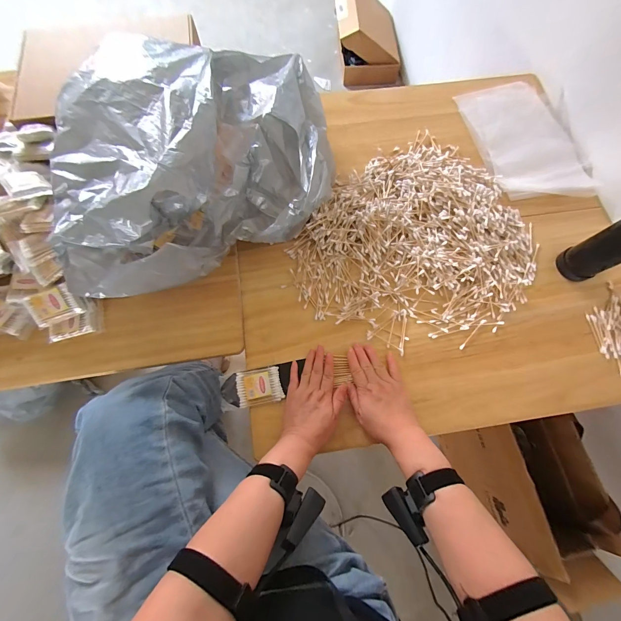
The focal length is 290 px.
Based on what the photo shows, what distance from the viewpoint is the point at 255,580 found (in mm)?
298

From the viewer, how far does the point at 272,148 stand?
1.524 ft

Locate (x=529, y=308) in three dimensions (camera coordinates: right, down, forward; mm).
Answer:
(408, -4, 548)

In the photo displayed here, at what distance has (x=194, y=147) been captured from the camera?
41.8cm

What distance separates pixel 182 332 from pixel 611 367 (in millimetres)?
760

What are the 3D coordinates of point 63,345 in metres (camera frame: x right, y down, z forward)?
(-0.430, 0.062, 0.512)

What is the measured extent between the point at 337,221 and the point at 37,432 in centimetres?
116.2

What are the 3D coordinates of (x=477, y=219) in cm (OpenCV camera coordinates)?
(31.6, -17.2, 55.6)

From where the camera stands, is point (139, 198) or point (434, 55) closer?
point (139, 198)

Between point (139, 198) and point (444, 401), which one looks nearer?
point (139, 198)

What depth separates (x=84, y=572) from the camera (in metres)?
0.335

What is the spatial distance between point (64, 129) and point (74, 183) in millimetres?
89

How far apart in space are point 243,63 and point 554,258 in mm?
685

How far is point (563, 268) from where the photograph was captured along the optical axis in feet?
1.846

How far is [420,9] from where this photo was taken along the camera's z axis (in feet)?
4.670

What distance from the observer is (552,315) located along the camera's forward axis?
1.776 ft

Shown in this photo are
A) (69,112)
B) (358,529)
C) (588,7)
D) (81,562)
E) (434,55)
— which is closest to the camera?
(81,562)

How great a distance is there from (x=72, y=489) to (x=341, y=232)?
1.797ft

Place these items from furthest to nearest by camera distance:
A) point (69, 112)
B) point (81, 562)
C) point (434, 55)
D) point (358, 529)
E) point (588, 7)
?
point (434, 55), point (358, 529), point (588, 7), point (69, 112), point (81, 562)

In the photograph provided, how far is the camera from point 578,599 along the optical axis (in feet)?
1.833

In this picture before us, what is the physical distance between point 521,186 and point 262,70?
56.6cm

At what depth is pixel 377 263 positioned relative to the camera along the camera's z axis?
559mm
